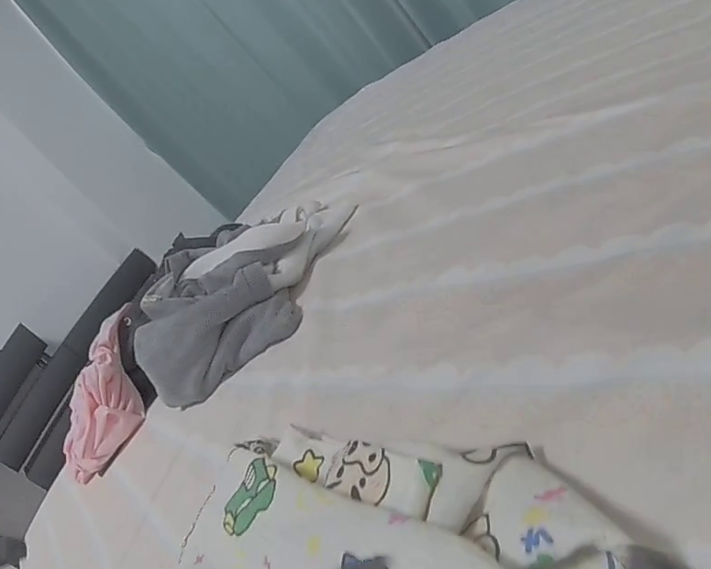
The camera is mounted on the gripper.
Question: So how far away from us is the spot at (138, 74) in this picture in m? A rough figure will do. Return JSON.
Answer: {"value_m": 2.14}

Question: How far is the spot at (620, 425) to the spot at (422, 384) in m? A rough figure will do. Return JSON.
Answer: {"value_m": 0.12}

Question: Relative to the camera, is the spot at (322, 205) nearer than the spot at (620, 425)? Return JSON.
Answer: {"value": false}

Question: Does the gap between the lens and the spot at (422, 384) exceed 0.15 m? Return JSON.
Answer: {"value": true}

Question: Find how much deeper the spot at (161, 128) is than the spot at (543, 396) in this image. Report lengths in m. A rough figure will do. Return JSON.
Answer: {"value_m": 2.17}

